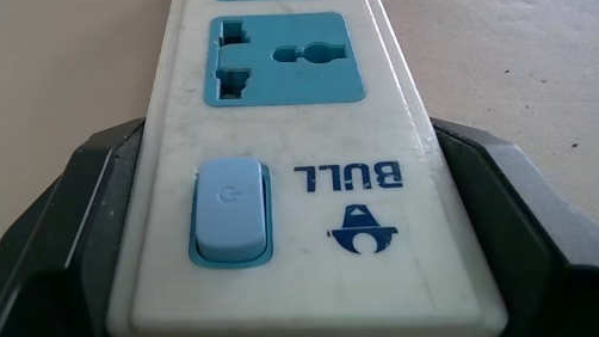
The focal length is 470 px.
* **width of the blue switch:** 0.011 m
